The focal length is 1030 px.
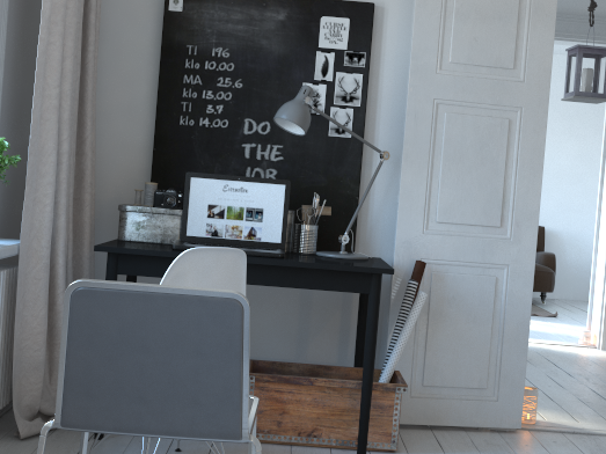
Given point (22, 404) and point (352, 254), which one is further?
point (352, 254)

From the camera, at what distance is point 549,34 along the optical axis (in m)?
4.64

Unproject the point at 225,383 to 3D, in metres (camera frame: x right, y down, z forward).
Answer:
(-0.18, 0.36, 2.40)

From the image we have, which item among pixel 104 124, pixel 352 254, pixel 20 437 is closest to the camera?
pixel 20 437

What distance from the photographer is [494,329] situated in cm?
467

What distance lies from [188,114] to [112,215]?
1.92 feet

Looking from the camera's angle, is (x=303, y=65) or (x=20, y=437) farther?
(x=303, y=65)

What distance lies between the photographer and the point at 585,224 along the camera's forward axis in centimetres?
1178

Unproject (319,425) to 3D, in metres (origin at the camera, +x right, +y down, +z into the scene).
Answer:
(0.07, 0.80, 4.17)

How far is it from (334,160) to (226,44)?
72 centimetres

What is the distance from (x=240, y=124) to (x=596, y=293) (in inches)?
169

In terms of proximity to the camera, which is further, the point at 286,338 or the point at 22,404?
the point at 286,338

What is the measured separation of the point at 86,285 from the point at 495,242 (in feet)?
8.80

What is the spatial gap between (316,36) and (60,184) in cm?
139

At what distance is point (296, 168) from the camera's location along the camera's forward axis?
4.67 metres

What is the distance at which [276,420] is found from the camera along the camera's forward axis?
4.17m

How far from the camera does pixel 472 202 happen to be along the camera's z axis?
4.62 m

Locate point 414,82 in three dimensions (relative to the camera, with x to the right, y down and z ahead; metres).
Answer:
(0.49, -0.64, 4.55)

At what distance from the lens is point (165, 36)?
4.65 m

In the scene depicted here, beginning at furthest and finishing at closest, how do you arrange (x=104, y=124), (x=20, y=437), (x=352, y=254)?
(x=104, y=124) → (x=352, y=254) → (x=20, y=437)

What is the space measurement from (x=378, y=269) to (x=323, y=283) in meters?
0.22

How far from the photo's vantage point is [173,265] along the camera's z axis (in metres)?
3.39

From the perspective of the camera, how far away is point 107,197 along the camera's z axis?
186 inches
